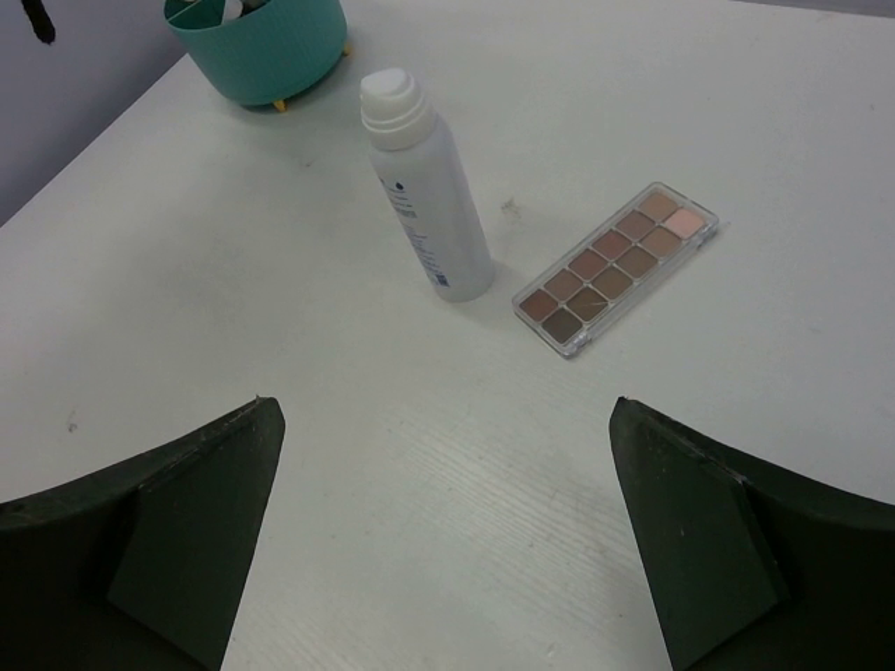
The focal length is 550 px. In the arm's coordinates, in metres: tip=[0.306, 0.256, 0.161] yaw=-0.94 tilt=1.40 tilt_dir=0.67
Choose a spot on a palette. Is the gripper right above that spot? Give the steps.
Palette: at (607, 273)
Going straight down, the gripper lands at: (523, 529)
Gap right in the image ~ 0.063 m
Gap up in the image ~ 0.147 m
Image right, in the arm's axes = (cos(yaw), sin(yaw)) = (cos(-0.94), sin(-0.94)) = (0.590, -0.808)
Image up, in the arm's axes = (-sin(yaw), cos(yaw)) = (0.808, 0.590)
Move = gap right * image right + gap up * image up = 0.063 * (0.590, -0.808) + 0.147 * (0.808, 0.590) = (0.156, 0.036) m
Target = tip + move = (0.306, 0.256) + (0.156, 0.036) = (0.462, 0.292) m
Distance to move = sqrt(0.156**2 + 0.036**2) = 0.160 m
Lined up (within 0.02 m)? 0.160 >= 0.02, so no
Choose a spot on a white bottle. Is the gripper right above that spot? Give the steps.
White bottle: at (414, 157)
Going straight down, the gripper lands at: (523, 529)
Gap right in the image ~ -0.024 m
Gap up in the image ~ 0.147 m
Image right, in the arm's axes = (cos(yaw), sin(yaw)) = (cos(-0.94), sin(-0.94)) = (0.590, -0.808)
Image up, in the arm's axes = (-sin(yaw), cos(yaw)) = (0.808, 0.590)
Move = gap right * image right + gap up * image up = -0.024 * (0.590, -0.808) + 0.147 * (0.808, 0.590) = (0.105, 0.106) m
Target = tip + move = (0.306, 0.256) + (0.105, 0.106) = (0.411, 0.362) m
Distance to move = sqrt(0.105**2 + 0.106**2) = 0.149 m
Lined up (within 0.02 m)? 0.149 >= 0.02, so no
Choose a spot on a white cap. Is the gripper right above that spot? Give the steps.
White cap: at (399, 115)
Going straight down, the gripper lands at: (523, 529)
Gap right in the image ~ -0.026 m
Gap up in the image ~ 0.151 m
Image right, in the arm's axes = (cos(yaw), sin(yaw)) = (cos(-0.94), sin(-0.94)) = (0.590, -0.808)
Image up, in the arm's axes = (-sin(yaw), cos(yaw)) = (0.808, 0.590)
Move = gap right * image right + gap up * image up = -0.026 * (0.590, -0.808) + 0.151 * (0.808, 0.590) = (0.107, 0.110) m
Target = tip + move = (0.306, 0.256) + (0.107, 0.110) = (0.413, 0.366) m
Distance to move = sqrt(0.107**2 + 0.110**2) = 0.153 m
Lined up (within 0.02 m)? 0.153 >= 0.02, so no
